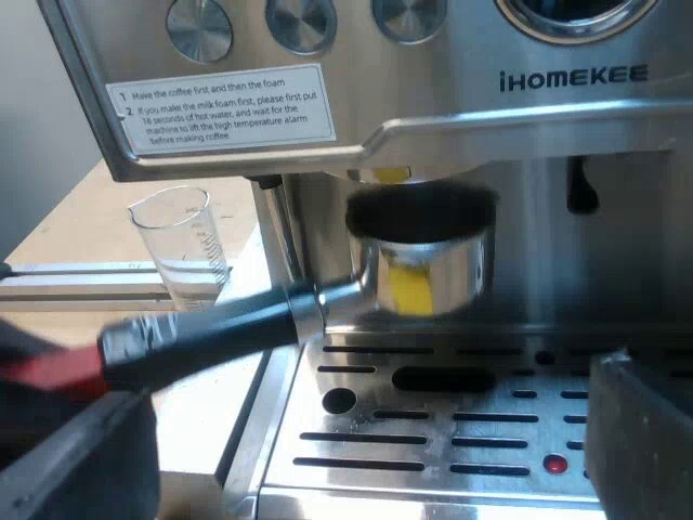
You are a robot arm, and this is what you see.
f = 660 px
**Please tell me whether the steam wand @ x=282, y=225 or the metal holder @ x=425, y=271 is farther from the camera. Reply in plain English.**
Of the steam wand @ x=282, y=225 and the metal holder @ x=425, y=271, the one farther from the camera is the steam wand.

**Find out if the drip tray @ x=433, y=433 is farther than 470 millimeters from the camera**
no

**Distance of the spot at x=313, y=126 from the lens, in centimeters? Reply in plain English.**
Relative to the camera, the spot at x=313, y=126 sits at a depth of 20.8 centimeters.

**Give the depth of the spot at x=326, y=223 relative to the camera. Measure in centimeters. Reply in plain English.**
The range from the camera to the spot at x=326, y=223 is 36.4 centimeters.

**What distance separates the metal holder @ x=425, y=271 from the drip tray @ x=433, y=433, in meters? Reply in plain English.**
The distance from the metal holder @ x=425, y=271 to the drip tray @ x=433, y=433 is 0.120 meters.

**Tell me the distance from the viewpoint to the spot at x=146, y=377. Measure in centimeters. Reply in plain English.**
The spot at x=146, y=377 appears at a camera distance of 25.1 centimeters.

